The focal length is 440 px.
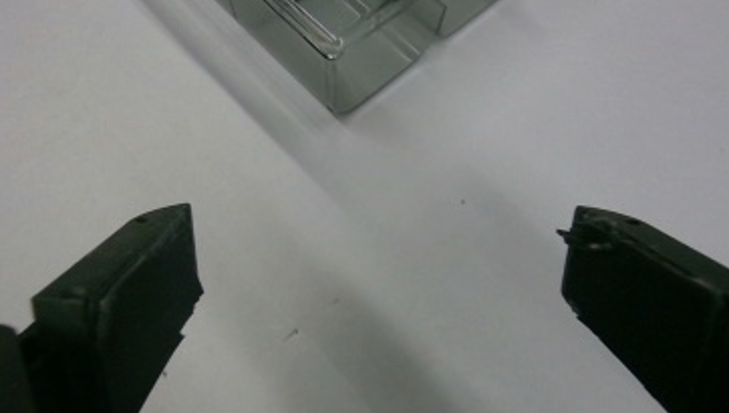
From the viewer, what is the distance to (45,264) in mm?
156

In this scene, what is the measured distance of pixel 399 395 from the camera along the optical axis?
0.149 meters

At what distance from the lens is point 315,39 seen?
141 millimetres

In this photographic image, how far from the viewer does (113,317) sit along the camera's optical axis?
2.44 inches

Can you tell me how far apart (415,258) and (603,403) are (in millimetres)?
79

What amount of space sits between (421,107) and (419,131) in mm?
12

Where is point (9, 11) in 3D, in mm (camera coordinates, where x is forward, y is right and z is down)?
(192, -164, -90)

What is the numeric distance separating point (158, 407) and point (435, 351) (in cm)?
9.5

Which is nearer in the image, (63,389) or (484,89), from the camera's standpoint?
(63,389)

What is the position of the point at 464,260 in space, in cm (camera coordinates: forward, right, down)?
(16.6, 3.7, 2.0)

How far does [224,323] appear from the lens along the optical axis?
15.3cm

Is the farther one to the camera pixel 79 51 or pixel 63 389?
pixel 79 51

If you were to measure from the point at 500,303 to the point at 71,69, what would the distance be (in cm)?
20.2

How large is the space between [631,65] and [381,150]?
122 millimetres

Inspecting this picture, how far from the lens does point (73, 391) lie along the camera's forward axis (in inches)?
2.35

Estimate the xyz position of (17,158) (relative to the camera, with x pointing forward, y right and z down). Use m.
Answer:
(0.169, -0.140, -0.020)

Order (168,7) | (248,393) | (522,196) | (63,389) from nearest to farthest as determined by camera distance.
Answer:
(63,389) < (248,393) < (522,196) < (168,7)

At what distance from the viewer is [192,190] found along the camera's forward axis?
16.8 centimetres

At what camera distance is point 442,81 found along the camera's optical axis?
0.191 metres

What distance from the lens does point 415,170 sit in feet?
0.580

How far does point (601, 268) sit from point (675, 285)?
17mm

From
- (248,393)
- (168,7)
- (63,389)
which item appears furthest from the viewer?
(168,7)
